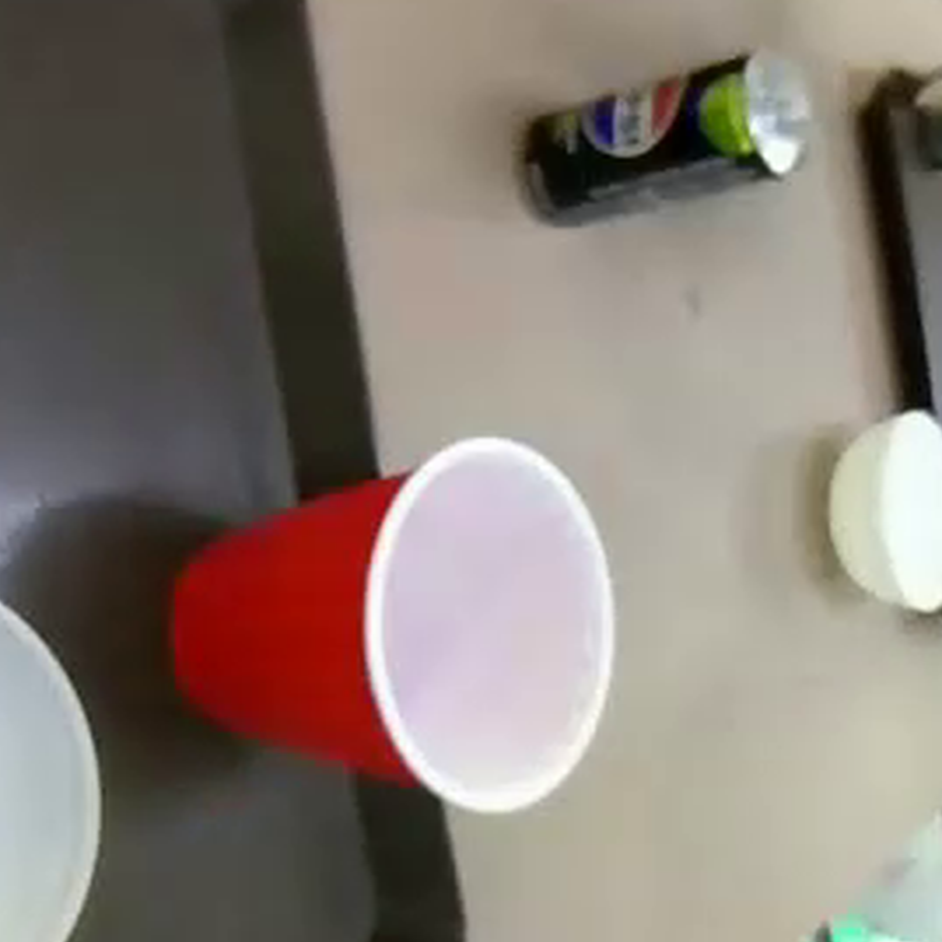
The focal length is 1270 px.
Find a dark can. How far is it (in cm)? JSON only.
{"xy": [726, 124], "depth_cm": 44.9}
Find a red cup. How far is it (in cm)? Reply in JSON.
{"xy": [463, 555], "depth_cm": 37.9}
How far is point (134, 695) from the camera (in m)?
0.366
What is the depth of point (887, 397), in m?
0.797
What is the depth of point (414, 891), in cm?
43.7
